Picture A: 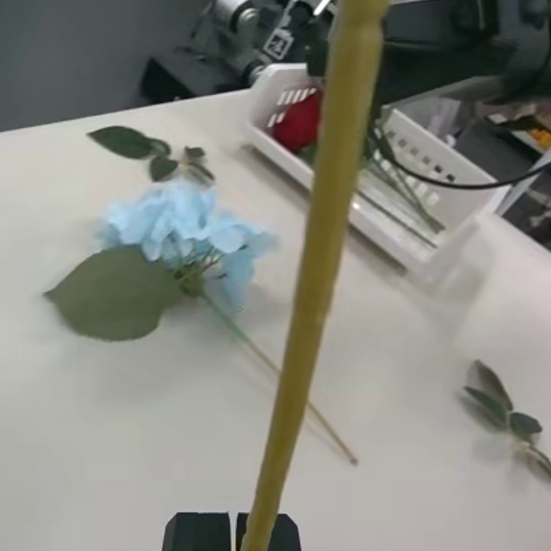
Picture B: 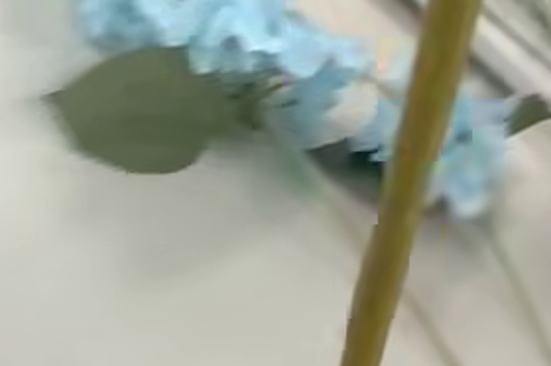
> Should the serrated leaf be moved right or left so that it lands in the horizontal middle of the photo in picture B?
right
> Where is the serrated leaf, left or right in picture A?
left
